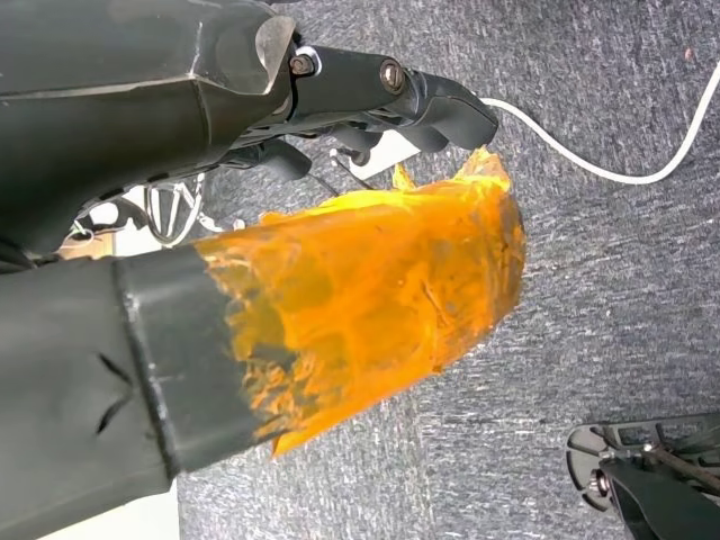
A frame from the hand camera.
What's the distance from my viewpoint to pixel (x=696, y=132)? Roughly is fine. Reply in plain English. Roughly 19 inches from the viewpoint.
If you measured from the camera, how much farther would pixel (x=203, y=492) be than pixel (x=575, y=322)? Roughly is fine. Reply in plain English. Roughly 23 inches.
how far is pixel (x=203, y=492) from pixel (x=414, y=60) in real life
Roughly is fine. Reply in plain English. About 41 inches apart.
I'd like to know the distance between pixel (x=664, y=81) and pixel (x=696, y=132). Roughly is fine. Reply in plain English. Close to 3 inches.
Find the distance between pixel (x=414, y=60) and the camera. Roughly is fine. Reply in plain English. Somewhere near 30 inches.
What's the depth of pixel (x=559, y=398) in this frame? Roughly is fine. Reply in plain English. I'd say 23 inches.
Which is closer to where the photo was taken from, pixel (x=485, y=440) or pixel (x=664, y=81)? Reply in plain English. Going with pixel (x=664, y=81).
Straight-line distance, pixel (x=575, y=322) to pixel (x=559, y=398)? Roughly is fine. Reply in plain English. Just about 4 inches.
